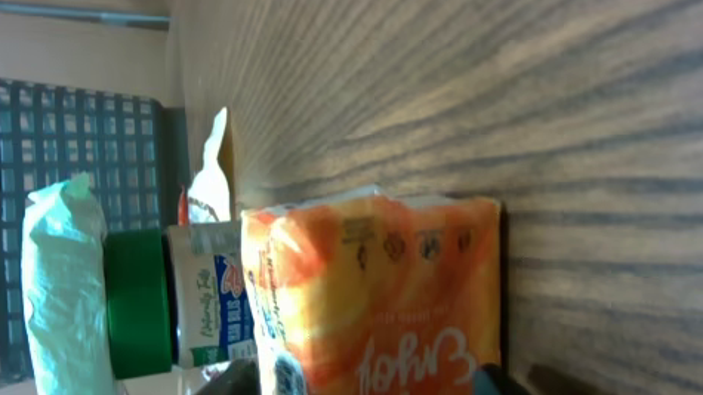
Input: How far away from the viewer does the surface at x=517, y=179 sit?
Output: The depth is 10.0cm.
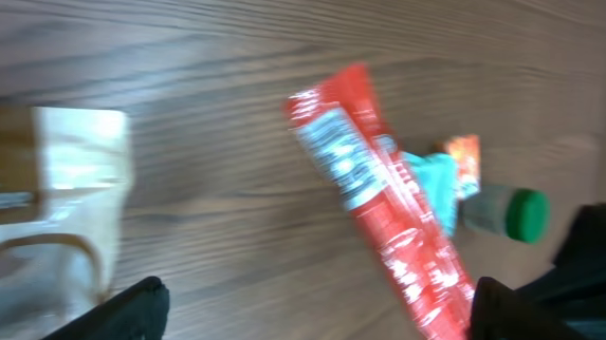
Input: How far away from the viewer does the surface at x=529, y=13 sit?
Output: The depth is 49.0cm.
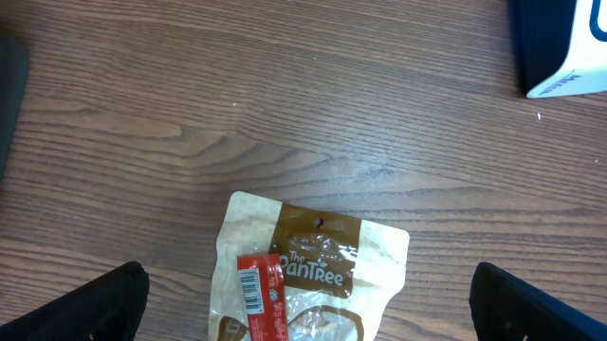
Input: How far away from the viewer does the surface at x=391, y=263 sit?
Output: The depth is 25.3cm.
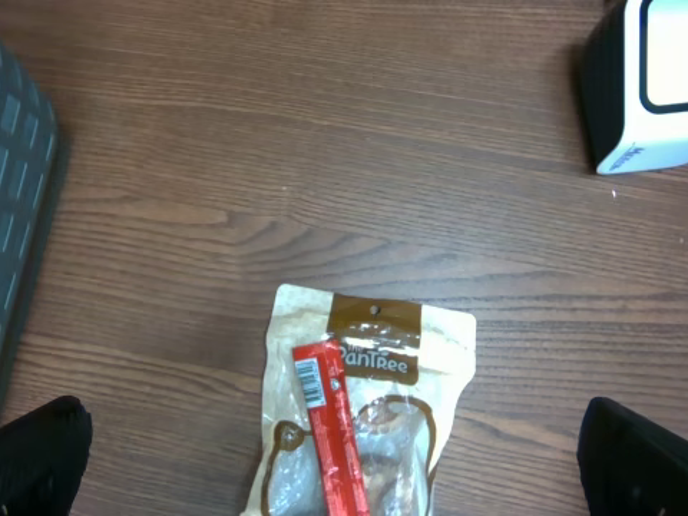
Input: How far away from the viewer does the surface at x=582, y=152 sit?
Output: The depth is 39.6cm.
